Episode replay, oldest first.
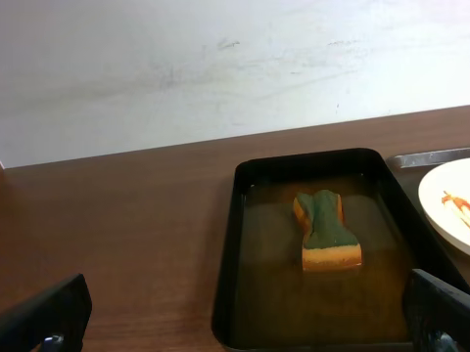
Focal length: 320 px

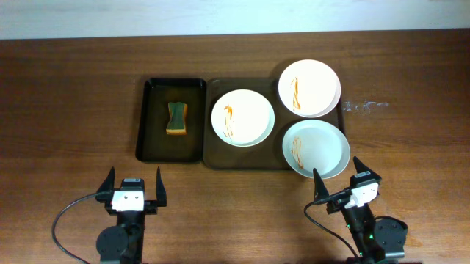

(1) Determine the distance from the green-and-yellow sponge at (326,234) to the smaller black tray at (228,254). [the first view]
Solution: Close to 10.0 cm.
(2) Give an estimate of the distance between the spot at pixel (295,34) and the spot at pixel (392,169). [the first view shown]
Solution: Just about 27.3 cm.
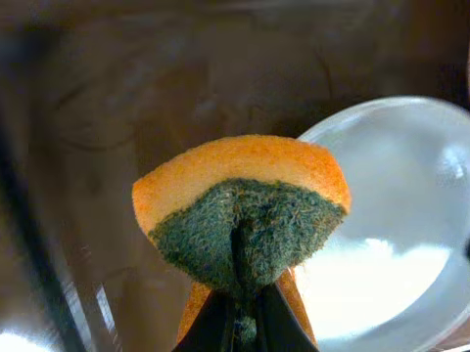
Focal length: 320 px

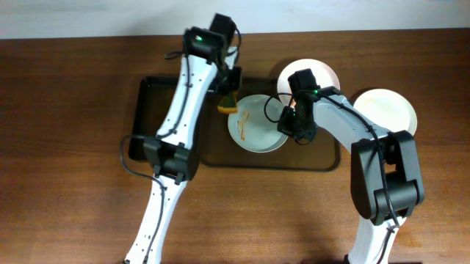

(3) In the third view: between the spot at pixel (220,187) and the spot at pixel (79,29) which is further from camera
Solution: The spot at pixel (79,29), by depth.
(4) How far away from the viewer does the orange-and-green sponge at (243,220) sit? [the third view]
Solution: It's roughly 7.5 cm from the lens.
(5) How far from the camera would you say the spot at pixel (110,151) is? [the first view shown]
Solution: Depth: 66.3 cm.
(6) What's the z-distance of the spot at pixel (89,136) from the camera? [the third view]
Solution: Close to 16.4 cm.
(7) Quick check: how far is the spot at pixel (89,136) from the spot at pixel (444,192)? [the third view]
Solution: 21.8 cm
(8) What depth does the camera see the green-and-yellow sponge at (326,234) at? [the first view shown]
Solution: Approximately 31.2 cm.
